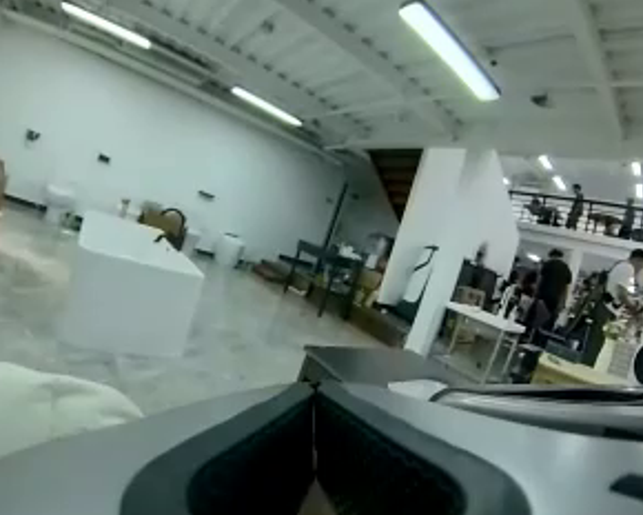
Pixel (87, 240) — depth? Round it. About 174 cm.
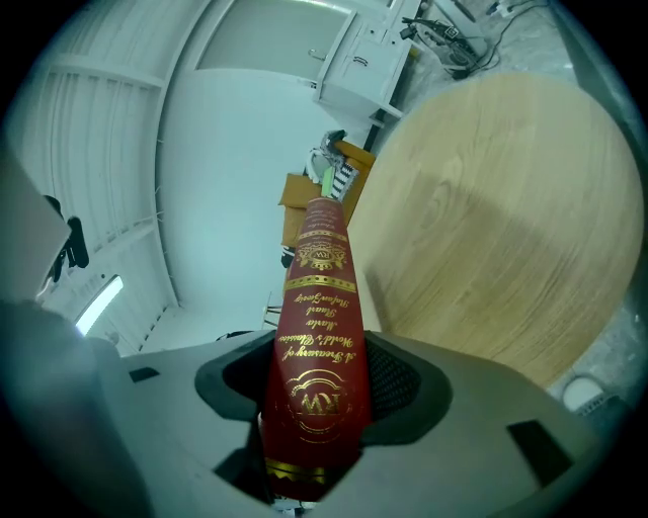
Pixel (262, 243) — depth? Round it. About 207 cm.
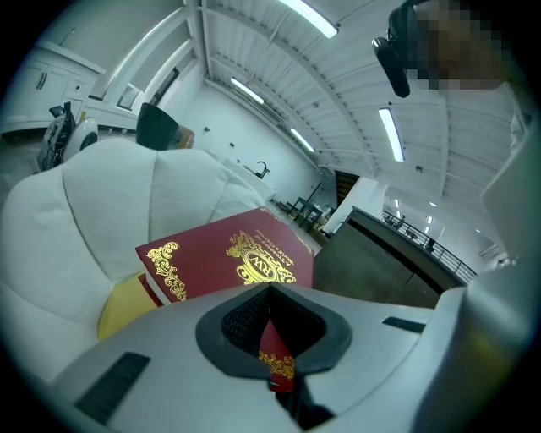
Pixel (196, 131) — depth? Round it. About 365 cm.
